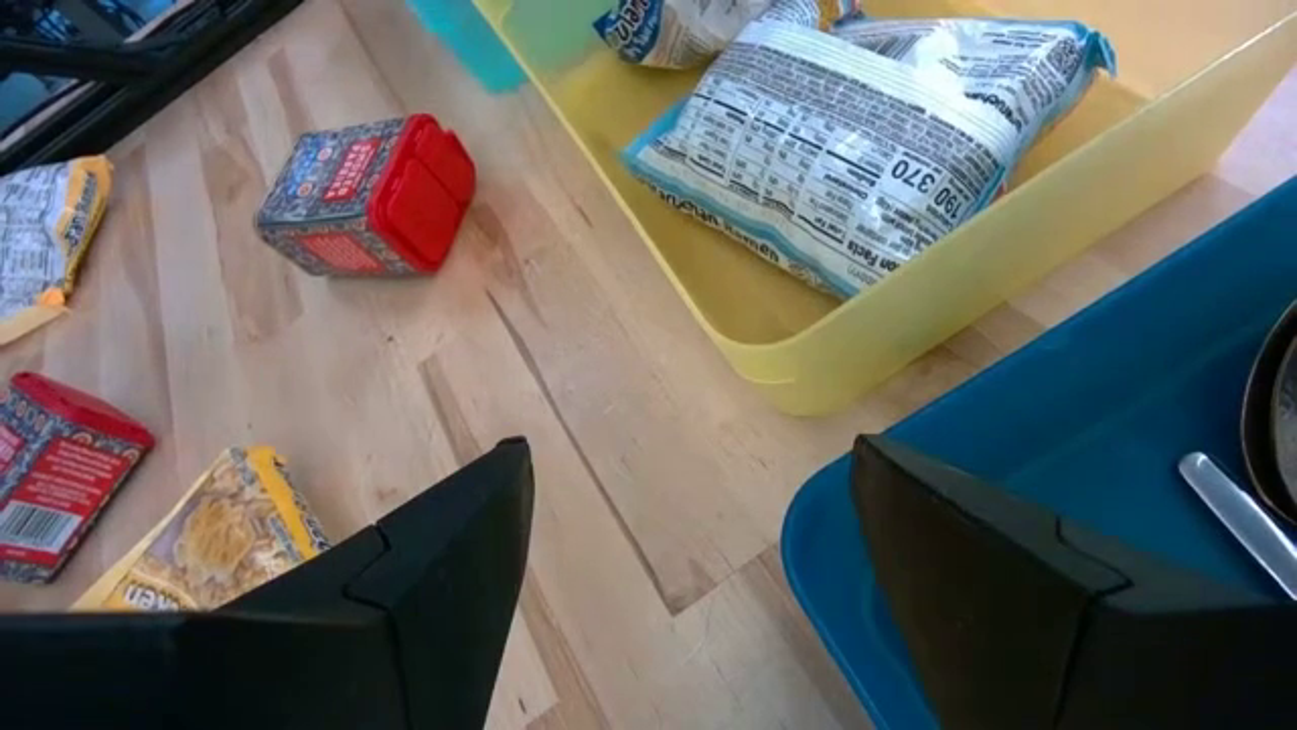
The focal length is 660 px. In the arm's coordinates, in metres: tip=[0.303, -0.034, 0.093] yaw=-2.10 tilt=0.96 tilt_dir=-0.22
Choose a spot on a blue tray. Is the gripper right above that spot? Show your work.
Blue tray: pixel (1075, 424)
Where the gripper would land: (764, 532)
Gap right in the picture ≈ 0.074 m
Gap up in the picture ≈ 0.036 m
Picture right, in the arm's axes = (cos(yaw), sin(yaw)) = (cos(-2.10), sin(-2.10)) = (-0.505, -0.863)
Picture up, in the arm's axes = (-sin(yaw), cos(yaw)) = (0.863, -0.505)
Move = gap right × picture right + gap up × picture up = 0.074 × (-0.505, -0.863) + 0.036 × (0.863, -0.505) = (-0.006, -0.082) m
Target = tip + move = (0.303, -0.034) + (-0.006, -0.082) = (0.297, -0.116) m
Distance to move = √((-0.006)² + (-0.082)²) = 0.082 m
Lined up (within 0.02 m)? 0.082 ≥ 0.02, so no
